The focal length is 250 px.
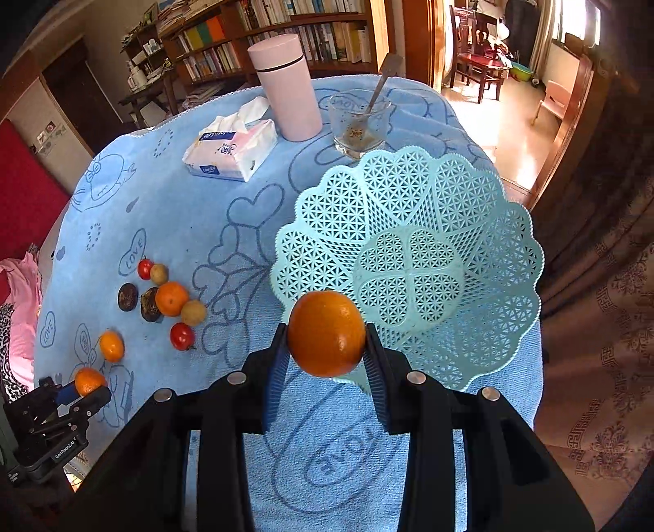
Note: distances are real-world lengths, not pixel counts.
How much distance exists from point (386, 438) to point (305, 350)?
0.418 ft

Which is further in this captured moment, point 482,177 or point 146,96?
point 146,96

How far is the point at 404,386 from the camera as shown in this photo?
0.239 ft

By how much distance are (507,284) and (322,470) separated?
8.34 inches

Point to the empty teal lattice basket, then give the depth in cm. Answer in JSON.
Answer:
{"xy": [408, 228], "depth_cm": 23.0}

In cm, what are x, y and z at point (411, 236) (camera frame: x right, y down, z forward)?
(8.3, -3.0, 22.6)

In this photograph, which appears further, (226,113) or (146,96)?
(146,96)

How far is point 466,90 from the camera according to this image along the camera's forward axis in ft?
5.595

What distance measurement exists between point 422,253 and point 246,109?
0.957 feet

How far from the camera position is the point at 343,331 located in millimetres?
104

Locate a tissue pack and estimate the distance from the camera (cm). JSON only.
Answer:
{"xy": [229, 151], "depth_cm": 28.1}

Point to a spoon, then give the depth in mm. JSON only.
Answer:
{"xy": [360, 122], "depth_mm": 239}

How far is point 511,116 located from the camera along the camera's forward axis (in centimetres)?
146.4

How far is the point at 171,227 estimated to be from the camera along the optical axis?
304mm

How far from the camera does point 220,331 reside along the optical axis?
9.04 inches

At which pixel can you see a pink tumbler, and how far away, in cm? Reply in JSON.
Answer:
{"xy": [285, 85], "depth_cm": 24.7}

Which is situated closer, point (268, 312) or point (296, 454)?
point (296, 454)

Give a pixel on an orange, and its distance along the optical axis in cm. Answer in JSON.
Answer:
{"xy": [325, 323], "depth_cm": 10.4}

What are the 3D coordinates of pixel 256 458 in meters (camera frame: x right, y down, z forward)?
(-0.060, 0.169, 0.171)

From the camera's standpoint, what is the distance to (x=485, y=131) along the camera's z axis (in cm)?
137.1

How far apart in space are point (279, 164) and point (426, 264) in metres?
0.223

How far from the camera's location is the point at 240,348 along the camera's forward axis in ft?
0.717
